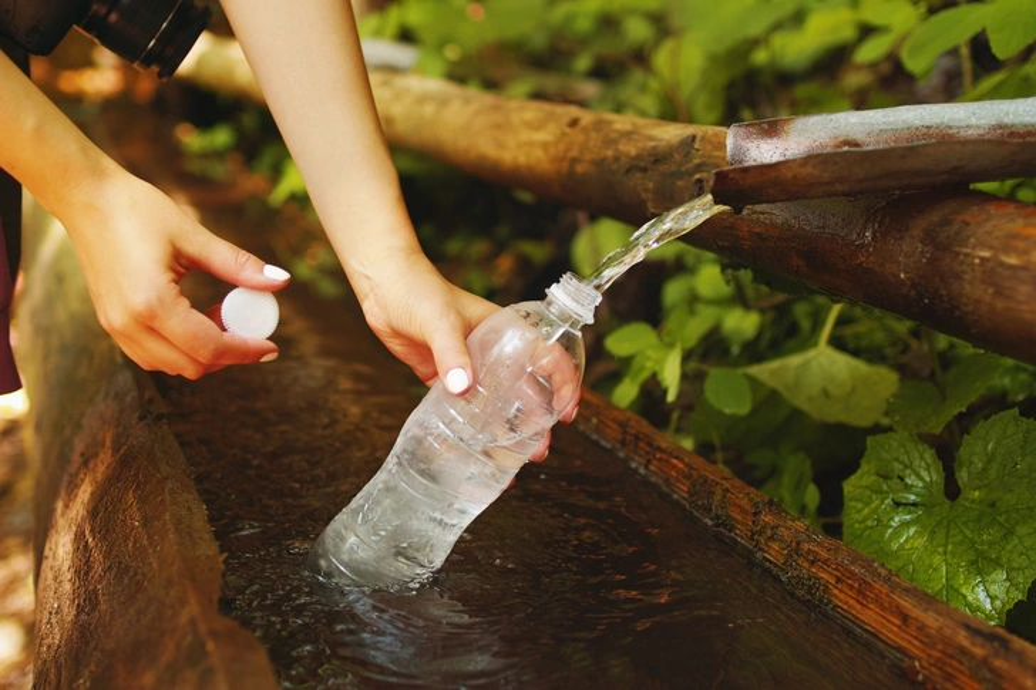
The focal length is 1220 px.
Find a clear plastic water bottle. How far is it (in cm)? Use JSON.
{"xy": [463, 444], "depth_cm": 66.0}
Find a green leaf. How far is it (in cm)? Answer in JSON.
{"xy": [830, 384], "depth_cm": 83.0}
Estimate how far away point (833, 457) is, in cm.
86.6
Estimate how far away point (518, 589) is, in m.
0.628
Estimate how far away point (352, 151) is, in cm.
66.6
